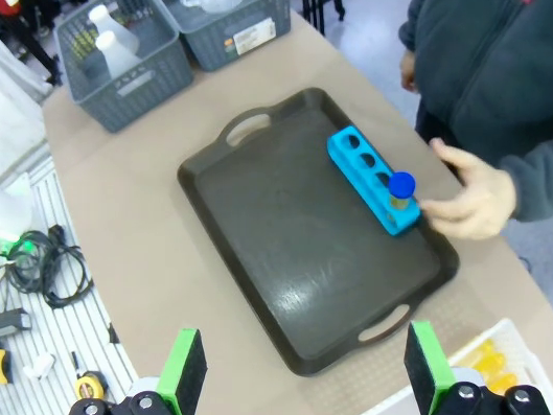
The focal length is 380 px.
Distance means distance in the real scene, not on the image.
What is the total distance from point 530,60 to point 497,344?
15.26 inches

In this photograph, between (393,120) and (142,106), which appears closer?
(393,120)

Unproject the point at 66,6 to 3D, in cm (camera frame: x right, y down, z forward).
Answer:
(-161.0, -153.3, 229.6)

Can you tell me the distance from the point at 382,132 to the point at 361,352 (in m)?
0.36

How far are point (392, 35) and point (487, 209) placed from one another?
5.734ft

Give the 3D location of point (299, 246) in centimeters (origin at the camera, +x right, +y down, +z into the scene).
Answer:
(3.4, 5.7, 56.0)

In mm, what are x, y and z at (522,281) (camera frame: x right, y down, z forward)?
(376, 111, 491)

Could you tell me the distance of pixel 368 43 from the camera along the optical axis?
1819 millimetres

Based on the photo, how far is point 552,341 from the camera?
44.7 centimetres

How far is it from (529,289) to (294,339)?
371 mm

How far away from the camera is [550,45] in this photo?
0.35 metres

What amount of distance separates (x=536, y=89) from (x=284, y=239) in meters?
0.43

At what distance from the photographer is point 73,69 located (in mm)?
671

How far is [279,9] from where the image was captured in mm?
654

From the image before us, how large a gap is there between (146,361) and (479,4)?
0.71m

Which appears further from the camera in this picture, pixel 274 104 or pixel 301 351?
pixel 274 104

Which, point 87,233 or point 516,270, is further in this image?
point 87,233

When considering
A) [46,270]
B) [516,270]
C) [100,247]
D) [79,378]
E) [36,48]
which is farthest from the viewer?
[36,48]

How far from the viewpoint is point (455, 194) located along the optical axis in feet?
1.82

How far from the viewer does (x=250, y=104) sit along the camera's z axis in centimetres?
67.2

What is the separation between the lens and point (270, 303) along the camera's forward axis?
0.54 meters

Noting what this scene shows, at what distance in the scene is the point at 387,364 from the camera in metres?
0.48

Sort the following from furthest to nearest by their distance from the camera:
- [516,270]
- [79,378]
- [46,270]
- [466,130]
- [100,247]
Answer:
1. [46,270]
2. [79,378]
3. [100,247]
4. [466,130]
5. [516,270]
